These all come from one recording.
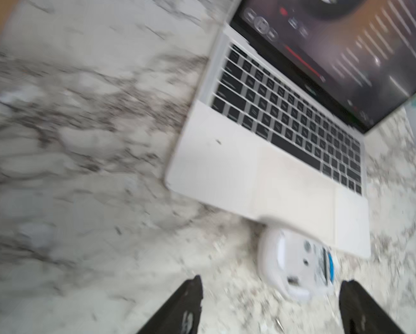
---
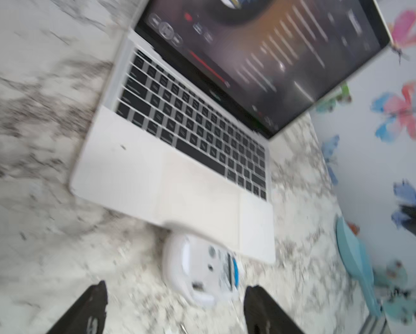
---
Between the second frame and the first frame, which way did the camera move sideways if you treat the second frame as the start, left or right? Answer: left
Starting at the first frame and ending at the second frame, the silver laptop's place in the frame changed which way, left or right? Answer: left
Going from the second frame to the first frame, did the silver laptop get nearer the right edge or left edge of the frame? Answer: right edge
